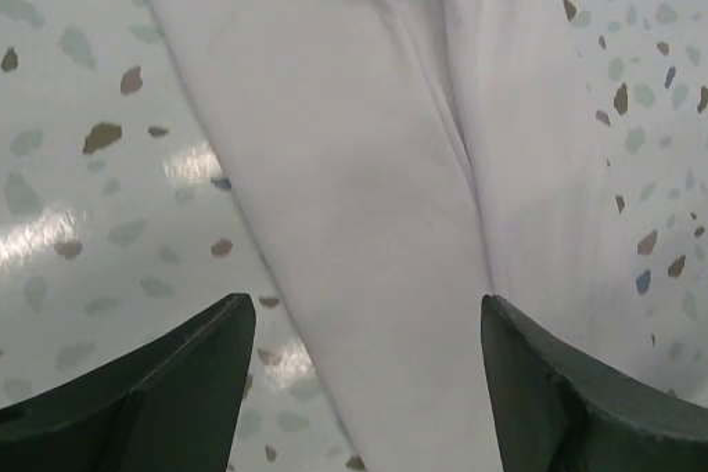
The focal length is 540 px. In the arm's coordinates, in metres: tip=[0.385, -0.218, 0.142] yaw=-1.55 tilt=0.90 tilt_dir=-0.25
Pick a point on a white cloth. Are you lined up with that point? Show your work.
White cloth: at (323, 107)
Where the gripper would land if lowered straight down: (291, 267)
Error right in the picture ≈ 0.016 m
Error up in the picture ≈ 0.083 m
Picture right, in the arm's axes = (cos(yaw), sin(yaw)) = (cos(-1.55), sin(-1.55)) = (0.021, -1.000)
Picture up, in the arm's axes = (-sin(yaw), cos(yaw)) = (1.000, 0.021)
Move = error right × picture right + error up × picture up = 0.016 × (0.021, -1.000) + 0.083 × (1.000, 0.021) = (0.083, -0.014) m
Target = tip + move = (0.385, -0.218) + (0.083, -0.014) = (0.468, -0.232) m
Length of the move = √(0.083² + (-0.014)²) = 0.084 m
Lined up (within 0.02 m)? 0.084 ≥ 0.02, so no
